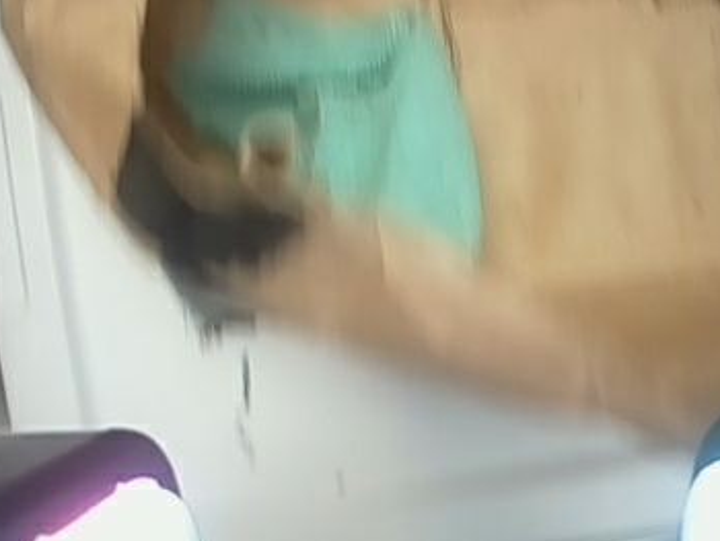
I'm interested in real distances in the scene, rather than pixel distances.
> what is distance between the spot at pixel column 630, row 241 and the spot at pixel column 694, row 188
Roughly 0.030 metres.
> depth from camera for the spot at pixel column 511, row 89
Roughly 0.246 metres.
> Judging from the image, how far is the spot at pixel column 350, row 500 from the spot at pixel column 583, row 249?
Roughly 0.126 metres.
